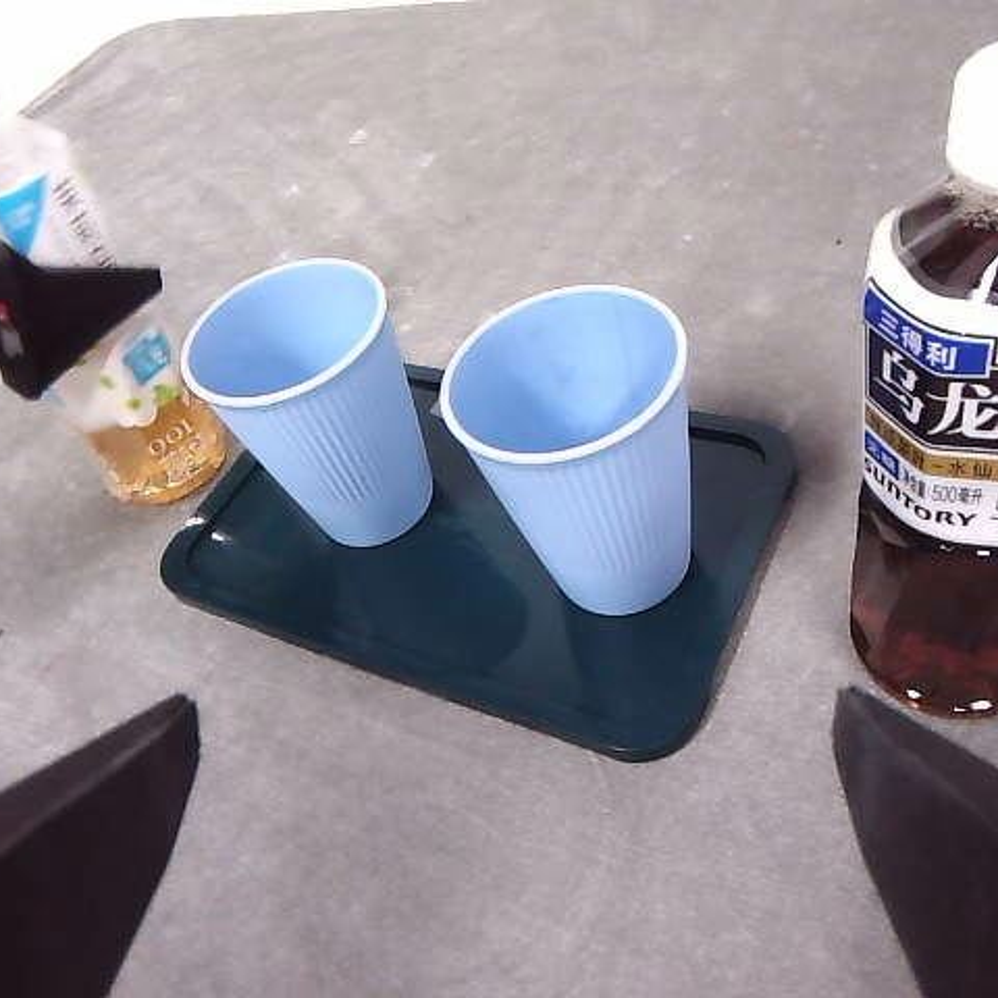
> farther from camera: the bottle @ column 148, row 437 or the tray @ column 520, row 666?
It's the bottle.
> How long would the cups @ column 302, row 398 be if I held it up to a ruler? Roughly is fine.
12 centimeters, roughly.
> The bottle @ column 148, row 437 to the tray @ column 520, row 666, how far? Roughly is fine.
Estimated: 22 centimeters.
